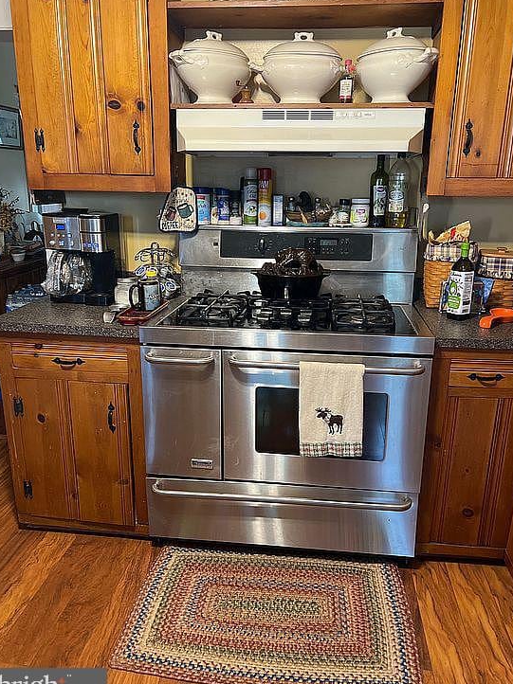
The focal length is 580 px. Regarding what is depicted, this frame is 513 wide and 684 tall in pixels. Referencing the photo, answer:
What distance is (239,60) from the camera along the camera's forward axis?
220cm

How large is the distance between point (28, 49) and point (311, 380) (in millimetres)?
1645

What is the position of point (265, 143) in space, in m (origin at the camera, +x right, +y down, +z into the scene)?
(0.03, -0.75, 2.19)

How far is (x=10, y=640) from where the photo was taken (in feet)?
6.07

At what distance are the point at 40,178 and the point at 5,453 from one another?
60.1 inches

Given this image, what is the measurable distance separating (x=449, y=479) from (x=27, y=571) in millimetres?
1604

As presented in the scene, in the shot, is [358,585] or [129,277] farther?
[129,277]

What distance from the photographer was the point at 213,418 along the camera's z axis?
2103mm

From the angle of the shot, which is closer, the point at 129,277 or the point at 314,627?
the point at 314,627

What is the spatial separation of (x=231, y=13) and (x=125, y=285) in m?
1.13

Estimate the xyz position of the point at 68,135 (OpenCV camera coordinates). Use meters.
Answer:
(-0.73, -0.81, 2.28)

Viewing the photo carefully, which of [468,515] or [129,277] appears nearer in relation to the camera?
[468,515]

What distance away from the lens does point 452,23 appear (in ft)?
6.57

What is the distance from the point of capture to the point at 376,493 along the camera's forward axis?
2.10 metres

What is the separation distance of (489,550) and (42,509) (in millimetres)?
1762

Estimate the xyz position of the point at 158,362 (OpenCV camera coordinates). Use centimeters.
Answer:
(-34, 7, 206)

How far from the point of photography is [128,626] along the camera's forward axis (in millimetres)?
1897

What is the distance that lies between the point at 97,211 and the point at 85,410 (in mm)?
996

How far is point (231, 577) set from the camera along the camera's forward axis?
6.93ft

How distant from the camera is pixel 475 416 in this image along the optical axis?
203cm

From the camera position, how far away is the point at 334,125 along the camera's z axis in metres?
2.14
